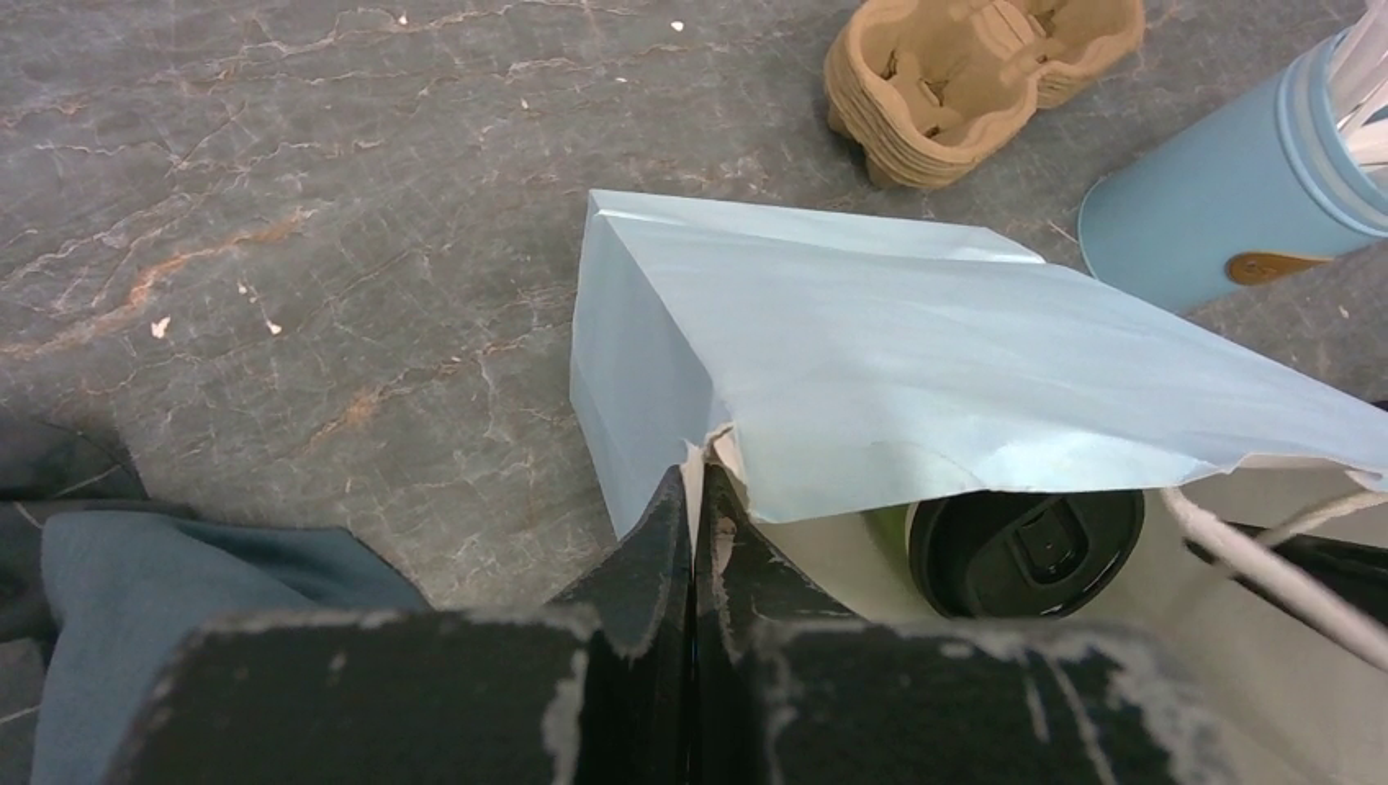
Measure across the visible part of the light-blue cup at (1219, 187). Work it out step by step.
True span ~ 15.1 cm
Endpoints: (1078, 239), (1343, 143)
Apparent span = sqrt((1343 - 1078)**2 + (239 - 143)**2) = 282 px
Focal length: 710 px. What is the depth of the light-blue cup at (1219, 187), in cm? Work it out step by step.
Depth = focal length * true span / apparent span = 710 * 15.1 / 282 = 38.0 cm
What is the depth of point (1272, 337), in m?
0.509
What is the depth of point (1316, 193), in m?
0.348
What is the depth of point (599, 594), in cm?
8.4
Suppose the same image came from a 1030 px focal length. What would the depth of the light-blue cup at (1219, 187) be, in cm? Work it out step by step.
Depth = focal length * true span / apparent span = 1030 * 15.1 / 282 = 55.2 cm
